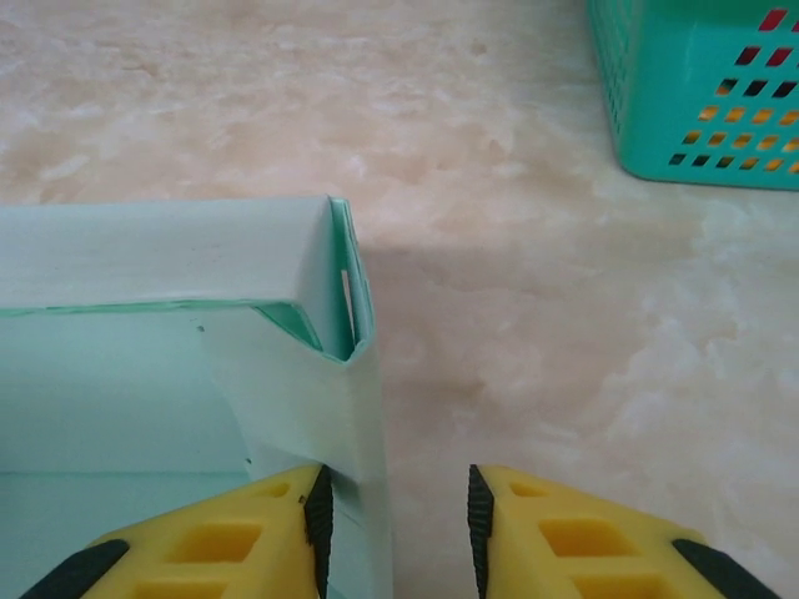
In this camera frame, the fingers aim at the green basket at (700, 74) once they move up.
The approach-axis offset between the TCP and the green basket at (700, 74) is 0.135 meters.
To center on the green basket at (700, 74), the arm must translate right.
